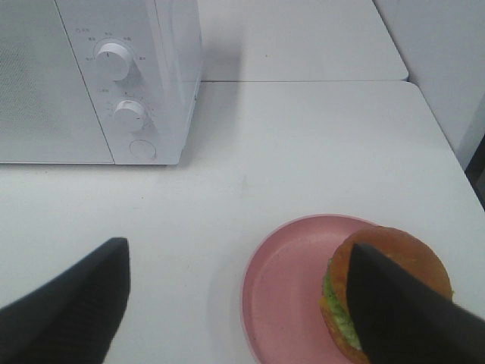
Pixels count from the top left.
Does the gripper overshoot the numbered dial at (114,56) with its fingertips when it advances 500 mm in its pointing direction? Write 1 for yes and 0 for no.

1

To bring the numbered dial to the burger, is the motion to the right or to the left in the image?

right

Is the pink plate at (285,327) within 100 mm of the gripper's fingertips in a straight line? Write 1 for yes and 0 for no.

0

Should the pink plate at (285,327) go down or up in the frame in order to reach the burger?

up

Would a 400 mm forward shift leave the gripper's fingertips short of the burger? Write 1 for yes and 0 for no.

0

